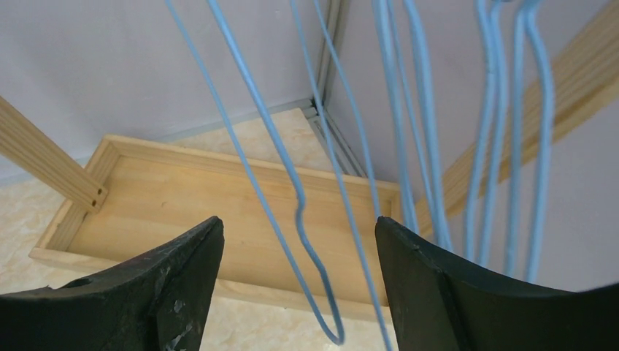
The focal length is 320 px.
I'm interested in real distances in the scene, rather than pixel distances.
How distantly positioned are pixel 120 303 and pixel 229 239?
50.1 centimetres

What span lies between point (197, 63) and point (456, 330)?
1.992 feet

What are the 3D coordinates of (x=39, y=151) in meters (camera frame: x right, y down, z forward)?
(-0.350, -0.034, 0.403)

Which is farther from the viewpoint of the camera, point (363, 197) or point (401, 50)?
point (363, 197)

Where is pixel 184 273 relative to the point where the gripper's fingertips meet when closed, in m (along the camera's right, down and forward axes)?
(-0.036, 0.010, -0.049)

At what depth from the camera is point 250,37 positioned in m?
0.579

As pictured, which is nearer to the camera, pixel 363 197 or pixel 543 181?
pixel 543 181

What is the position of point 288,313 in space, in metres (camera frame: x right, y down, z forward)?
(-0.034, 0.216, 0.503)

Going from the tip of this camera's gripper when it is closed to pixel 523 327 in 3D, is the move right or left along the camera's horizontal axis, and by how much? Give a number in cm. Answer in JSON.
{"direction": "right", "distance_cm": 4.0}

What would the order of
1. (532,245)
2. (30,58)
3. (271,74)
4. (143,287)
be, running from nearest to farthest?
(143,287), (532,245), (30,58), (271,74)

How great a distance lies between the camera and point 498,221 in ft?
1.384

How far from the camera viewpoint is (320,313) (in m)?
0.485

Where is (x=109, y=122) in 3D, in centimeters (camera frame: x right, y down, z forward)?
(-38.4, -10.5, 59.8)

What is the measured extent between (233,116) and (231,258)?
1.055 ft

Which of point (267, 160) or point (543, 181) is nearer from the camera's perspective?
point (543, 181)

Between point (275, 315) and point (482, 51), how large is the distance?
0.464m

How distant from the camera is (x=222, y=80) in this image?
2.070 feet

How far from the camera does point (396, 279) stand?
0.116 m

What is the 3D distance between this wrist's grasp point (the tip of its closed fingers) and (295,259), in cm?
41.2

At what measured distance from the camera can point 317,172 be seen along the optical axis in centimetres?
58.3

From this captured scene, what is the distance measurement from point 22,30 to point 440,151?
0.612 meters

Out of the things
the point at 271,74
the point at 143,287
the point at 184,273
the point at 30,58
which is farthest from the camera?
the point at 271,74

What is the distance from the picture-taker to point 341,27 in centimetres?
60.6

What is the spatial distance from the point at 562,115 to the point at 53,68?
640 millimetres

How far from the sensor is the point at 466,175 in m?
0.314

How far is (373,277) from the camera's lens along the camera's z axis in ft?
1.765

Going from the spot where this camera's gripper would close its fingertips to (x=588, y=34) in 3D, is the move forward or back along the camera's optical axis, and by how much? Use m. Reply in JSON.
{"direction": "forward", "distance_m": 0.041}
